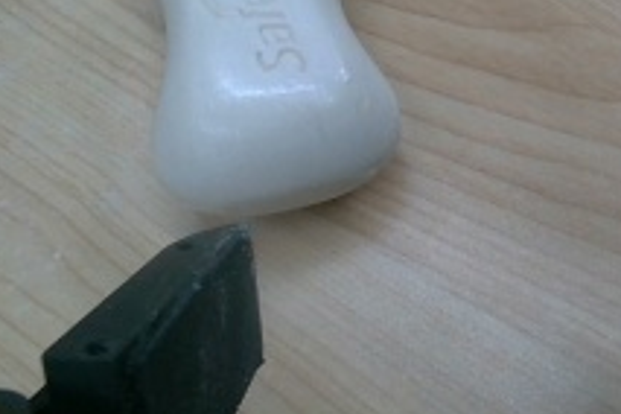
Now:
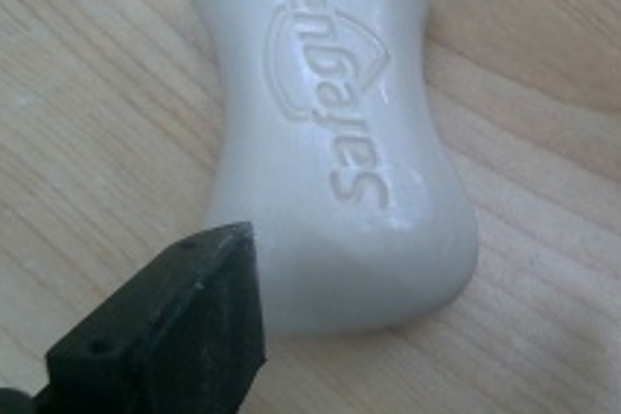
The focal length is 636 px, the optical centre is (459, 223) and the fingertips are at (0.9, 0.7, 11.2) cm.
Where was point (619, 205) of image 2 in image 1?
[534, 101]
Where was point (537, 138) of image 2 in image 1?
[453, 57]
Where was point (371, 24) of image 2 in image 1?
out of view
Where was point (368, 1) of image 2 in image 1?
out of view
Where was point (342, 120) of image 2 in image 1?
[264, 13]
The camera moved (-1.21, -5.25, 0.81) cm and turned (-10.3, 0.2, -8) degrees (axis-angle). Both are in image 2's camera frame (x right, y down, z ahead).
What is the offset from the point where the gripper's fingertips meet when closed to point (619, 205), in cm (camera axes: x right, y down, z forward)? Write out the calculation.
In image 1: (534, 101)
Lens distortion: small
Without the rotation = (534, 101) rotated by (10.3, -0.2, 8) degrees = (561, -10)
Parallax in y = -10 - 205 = -215 px
Pixels from centre = -10 - 223 = -233 px
Depth = (focal length * move down - pixels from centre * move ahead) / parallax = (636 * (-5.25) - (-233) * 0.81) / (-215) = (-3339 - (-188.73)) / (-215) = -3150.27 / (-215) = 14.7 cm
Right of the camera = (x - centre x) * depth / focal length = (619 - 459) * 14.7 / 636 = 3.7 cm
Down from the camera = (y - centre y) * depth / focal length = (205 - 223) * 14.7 / 636 = -0.4 cm
Offset = (right, down, depth) - fingertips = (3.7, -0.4, 14.7) - (0.9, 0.7, 11.2) = (2.8, -1.1, 3.5) cm
Between the fingers? no
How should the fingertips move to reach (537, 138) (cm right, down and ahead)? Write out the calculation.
In image 1: (453, 57)
Lens distortion: small
Without the rotation = (453, 57) rotated by (10.3, -0.2, 8) degrees = (483, -72)
Parallax in y = -72 - 138 = -210 px
Pixels from centre = -72 - 223 = -295 px
Depth = (focal length * move down - pixels from centre * move ahead) / parallax = (636 * (-5.25) - (-295) * 0.81) / (-210) = (-3339 - (-238.95)) / (-210) = -3100.05 / (-210) = 14.8 cm
Right of the camera = (x - centre x) * depth / focal length = (537 - 459) * 14.8 / 636 = 1.8 cm
Down from the camera = (y - centre y) * depth / focal length = (138 - 223) * 14.8 / 636 = -2.0 cm
Offset = (right, down, depth) - fingertips = (1.8, -2.0, 14.8) - (0.9, 0.7, 11.2) = (0.9, -2.7, 3.6) cm
Between the fingers? no
